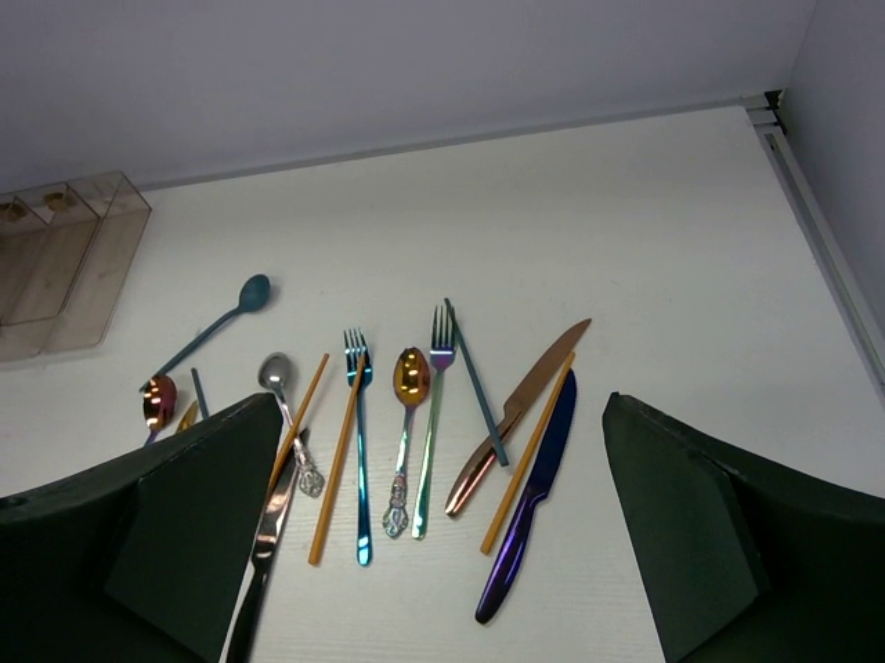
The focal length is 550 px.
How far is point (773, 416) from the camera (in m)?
0.417
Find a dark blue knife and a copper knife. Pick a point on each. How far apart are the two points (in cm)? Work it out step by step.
Dark blue knife: at (552, 449), depth ≈ 43.6 cm
Copper knife: at (531, 401), depth ≈ 46.3 cm
Offset in the image plane ≈ 3.7 cm
Depth offset = 46.3 - 43.6 = 2.7 cm
Straight-line distance = sqrt(offset in the image plane^2 + depth offset^2) = sqrt(3.7^2 + 2.7^2) = 4.6 cm
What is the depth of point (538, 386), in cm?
46.9
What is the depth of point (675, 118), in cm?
62.5
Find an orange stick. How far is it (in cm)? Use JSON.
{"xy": [526, 457], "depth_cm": 43.6}
